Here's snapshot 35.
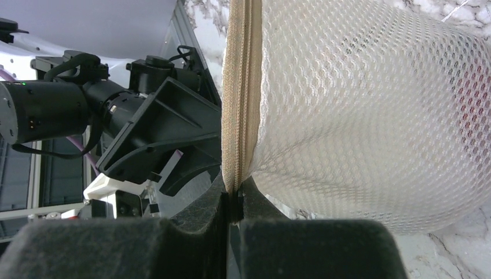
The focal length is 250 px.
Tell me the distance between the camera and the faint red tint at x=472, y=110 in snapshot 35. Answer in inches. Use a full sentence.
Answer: The z-distance from the camera to the faint red tint at x=472, y=110 in snapshot 35 is 5.7 in.
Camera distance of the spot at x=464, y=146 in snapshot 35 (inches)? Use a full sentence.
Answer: The spot at x=464, y=146 in snapshot 35 lies at roughly 5.9 in from the camera.
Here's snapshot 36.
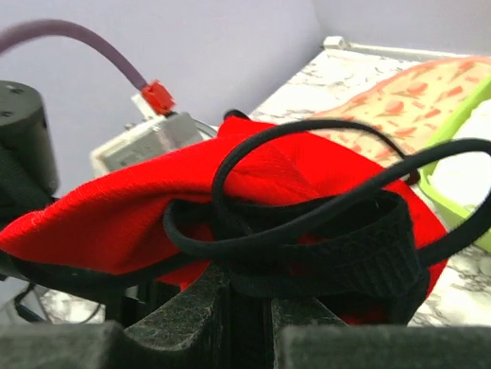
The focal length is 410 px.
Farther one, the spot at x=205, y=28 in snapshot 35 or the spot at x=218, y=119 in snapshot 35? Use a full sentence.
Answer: Looking at the spot at x=205, y=28 in snapshot 35 and the spot at x=218, y=119 in snapshot 35, the one further back is the spot at x=205, y=28 in snapshot 35.
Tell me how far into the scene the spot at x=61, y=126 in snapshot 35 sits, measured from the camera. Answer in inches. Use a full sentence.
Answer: Relative to the camera, the spot at x=61, y=126 in snapshot 35 sits at a depth of 9.3 in.
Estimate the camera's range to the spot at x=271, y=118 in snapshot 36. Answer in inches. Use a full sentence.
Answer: The range from the camera to the spot at x=271, y=118 in snapshot 36 is 29.4 in.
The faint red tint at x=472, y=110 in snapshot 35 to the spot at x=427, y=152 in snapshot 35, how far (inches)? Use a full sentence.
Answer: From the faint red tint at x=472, y=110 in snapshot 35 to the spot at x=427, y=152 in snapshot 35 it is 1.4 in.
